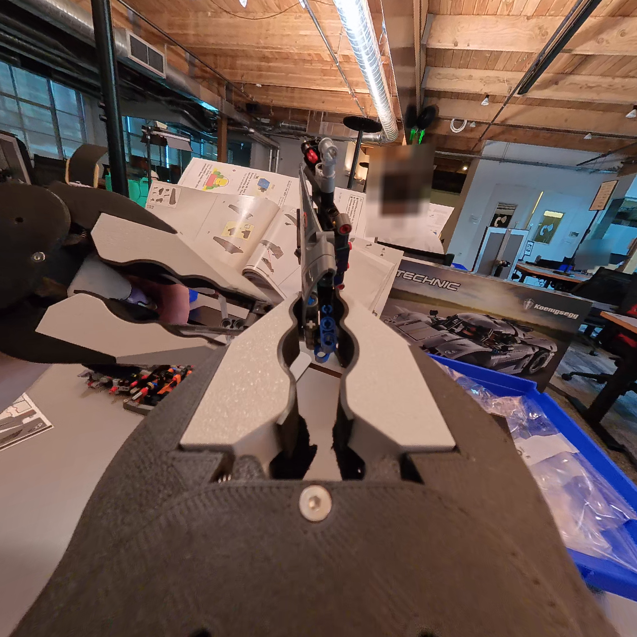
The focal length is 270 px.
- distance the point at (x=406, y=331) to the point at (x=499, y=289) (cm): 18.0
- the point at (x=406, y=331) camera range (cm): 55.2
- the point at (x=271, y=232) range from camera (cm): 47.2
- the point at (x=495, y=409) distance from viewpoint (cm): 48.0
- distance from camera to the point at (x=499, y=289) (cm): 48.3
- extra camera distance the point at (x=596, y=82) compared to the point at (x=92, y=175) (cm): 138.8
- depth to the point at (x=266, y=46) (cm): 399.6
